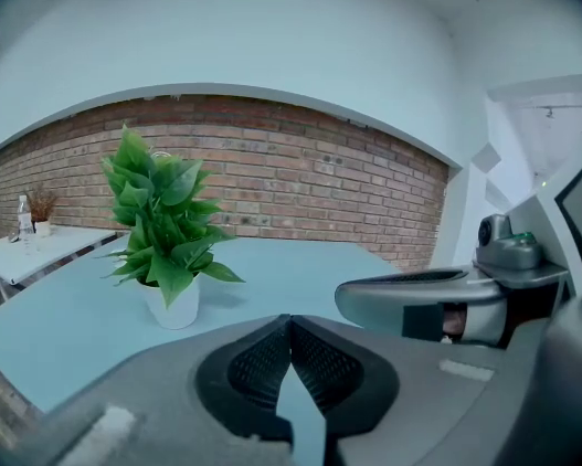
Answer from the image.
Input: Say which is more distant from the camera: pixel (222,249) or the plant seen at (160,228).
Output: Pixel (222,249) is farther.
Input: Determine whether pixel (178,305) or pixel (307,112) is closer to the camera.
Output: Should be pixel (178,305).
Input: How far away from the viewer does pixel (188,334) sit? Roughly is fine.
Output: It's roughly 222 millimetres from the lens.
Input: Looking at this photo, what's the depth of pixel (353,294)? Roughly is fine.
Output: Maybe 107 millimetres.
